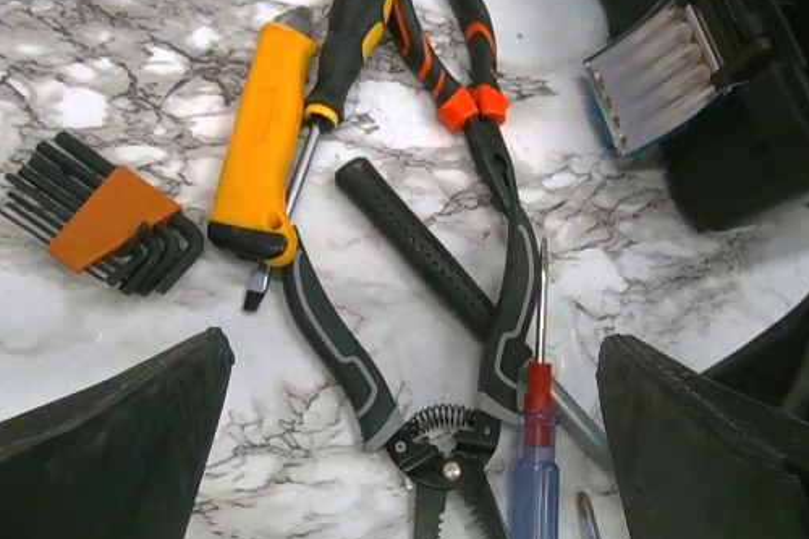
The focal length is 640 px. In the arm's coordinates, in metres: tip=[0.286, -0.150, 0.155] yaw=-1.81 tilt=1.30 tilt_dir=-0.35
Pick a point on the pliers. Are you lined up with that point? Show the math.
Pliers: pixel (408, 25)
Spot straight below the gripper: (307, 435)
Error right in the picture ≈ 0.032 m
Error up in the picture ≈ 0.212 m
Picture right, in the arm's axes = (cos(yaw), sin(yaw)) = (cos(-1.81), sin(-1.81)) = (-0.237, -0.972)
Picture up, in the arm's axes = (-sin(yaw), cos(yaw)) = (0.972, -0.237)
Move = error right × picture right + error up × picture up = 0.032 × (-0.237, -0.972) + 0.212 × (0.972, -0.237) = (0.198, -0.081) m
Goal = tip + move = (0.286, -0.150) + (0.198, -0.081) = (0.484, -0.231) m
Distance to move = √(0.198² + (-0.081)²) = 0.214 m
Lined up (within 0.02 m)? 0.214 ≥ 0.02, so no
